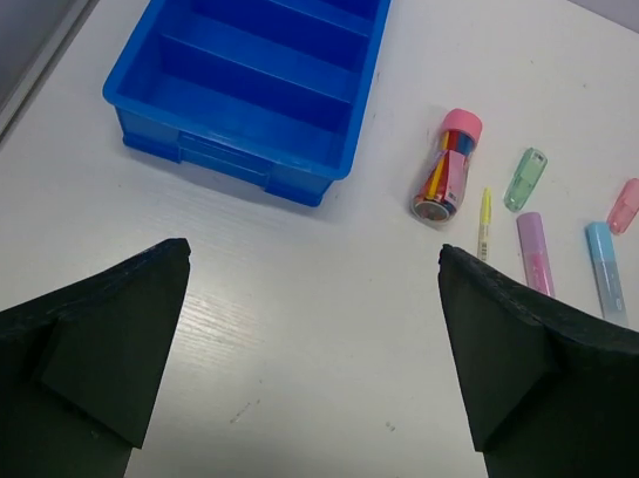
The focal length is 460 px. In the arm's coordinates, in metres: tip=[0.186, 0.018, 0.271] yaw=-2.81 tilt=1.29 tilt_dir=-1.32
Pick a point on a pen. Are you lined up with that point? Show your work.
Pen: pixel (487, 191)
Where the gripper would land, going straight down: (235, 337)
Gap right in the picture ~ 0.255 m
Gap up in the picture ~ 0.163 m
Picture right, in the arm's axes = (cos(yaw), sin(yaw)) = (cos(-2.81), sin(-2.81)) = (-0.946, -0.326)
Picture up, in the arm's axes = (-sin(yaw), cos(yaw)) = (0.326, -0.946)
Move = gap right * picture right + gap up * picture up = 0.255 * (-0.946, -0.326) + 0.163 * (0.326, -0.946) = (-0.188, -0.237) m
Goal = tip + move = (0.186, 0.018) + (-0.188, -0.237) = (-0.002, -0.219) m
Distance to move = sqrt((-0.188)**2 + (-0.237)**2) = 0.303 m
Lined up (within 0.02 m)? 0.303 >= 0.02, so no
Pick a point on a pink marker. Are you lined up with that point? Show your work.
Pink marker: pixel (538, 279)
Where the gripper would land, going straight down: (235, 337)
Gap right in the picture ~ 0.296 m
Gap up in the picture ~ 0.067 m
Picture right, in the arm's axes = (cos(yaw), sin(yaw)) = (cos(-2.81), sin(-2.81)) = (-0.946, -0.326)
Picture up, in the arm's axes = (-sin(yaw), cos(yaw)) = (0.326, -0.946)
Move = gap right * picture right + gap up * picture up = 0.296 * (-0.946, -0.326) + 0.067 * (0.326, -0.946) = (-0.258, -0.160) m
Goal = tip + move = (0.186, 0.018) + (-0.258, -0.160) = (-0.072, -0.142) m
Distance to move = sqrt((-0.258)**2 + (-0.160)**2) = 0.304 m
Lined up (within 0.02 m)? 0.304 >= 0.02, so no
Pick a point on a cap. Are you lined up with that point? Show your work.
Cap: pixel (459, 120)
Where the gripper would land, going straight down: (235, 337)
Gap right in the picture ~ 0.206 m
Gap up in the picture ~ 0.222 m
Picture right, in the arm's axes = (cos(yaw), sin(yaw)) = (cos(-2.81), sin(-2.81)) = (-0.946, -0.326)
Picture up, in the arm's axes = (-sin(yaw), cos(yaw)) = (0.326, -0.946)
Move = gap right * picture right + gap up * picture up = 0.206 * (-0.946, -0.326) + 0.222 * (0.326, -0.946) = (-0.123, -0.277) m
Goal = tip + move = (0.186, 0.018) + (-0.123, -0.277) = (0.063, -0.259) m
Distance to move = sqrt((-0.123)**2 + (-0.277)**2) = 0.303 m
Lined up (within 0.02 m)? 0.303 >= 0.02, so no
